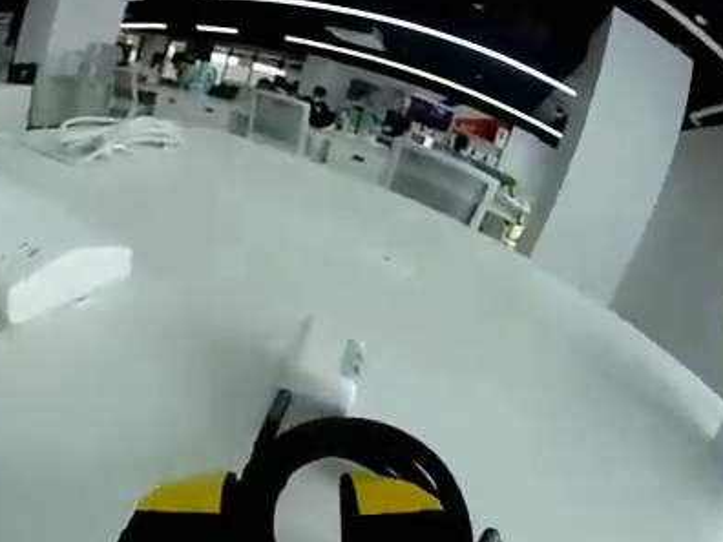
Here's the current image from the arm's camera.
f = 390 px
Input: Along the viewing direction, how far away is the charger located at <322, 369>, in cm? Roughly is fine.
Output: 16 cm
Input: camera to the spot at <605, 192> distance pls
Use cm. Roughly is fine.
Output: 225 cm
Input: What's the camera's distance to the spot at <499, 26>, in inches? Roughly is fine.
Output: 127 in
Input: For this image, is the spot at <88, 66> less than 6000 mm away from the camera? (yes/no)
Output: Yes
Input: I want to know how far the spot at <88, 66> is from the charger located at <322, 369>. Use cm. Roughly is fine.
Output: 433 cm
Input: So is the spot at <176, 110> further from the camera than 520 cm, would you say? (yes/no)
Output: No
